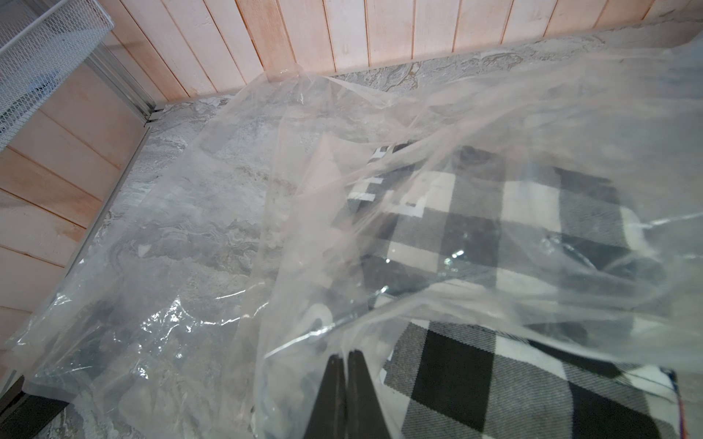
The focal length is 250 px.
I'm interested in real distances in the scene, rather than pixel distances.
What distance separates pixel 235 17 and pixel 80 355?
19.42 inches

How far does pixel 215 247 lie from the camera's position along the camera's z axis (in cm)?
31.2

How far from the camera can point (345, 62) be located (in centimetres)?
44.8

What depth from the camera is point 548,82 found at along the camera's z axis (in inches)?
12.94

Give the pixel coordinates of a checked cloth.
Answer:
(475, 380)

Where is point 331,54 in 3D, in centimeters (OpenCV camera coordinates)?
(-2.6, -28.5, 44.2)

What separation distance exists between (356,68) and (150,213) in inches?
16.05

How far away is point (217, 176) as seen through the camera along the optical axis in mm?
372

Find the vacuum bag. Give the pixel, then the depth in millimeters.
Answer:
(212, 235), 322 millimeters

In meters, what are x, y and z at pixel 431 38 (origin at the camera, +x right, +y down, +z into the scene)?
(0.144, -0.292, 0.413)

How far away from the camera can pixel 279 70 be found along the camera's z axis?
1.534 ft

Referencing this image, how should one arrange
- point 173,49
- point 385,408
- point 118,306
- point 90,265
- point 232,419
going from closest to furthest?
point 385,408, point 232,419, point 118,306, point 90,265, point 173,49

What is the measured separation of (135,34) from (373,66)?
1.393 feet

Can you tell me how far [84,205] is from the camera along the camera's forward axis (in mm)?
441

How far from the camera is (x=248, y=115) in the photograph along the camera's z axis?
425mm

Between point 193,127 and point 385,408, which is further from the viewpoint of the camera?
point 193,127

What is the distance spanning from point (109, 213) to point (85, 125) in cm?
19.1

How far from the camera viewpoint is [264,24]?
1.355 ft

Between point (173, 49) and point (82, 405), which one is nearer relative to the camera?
point (82, 405)
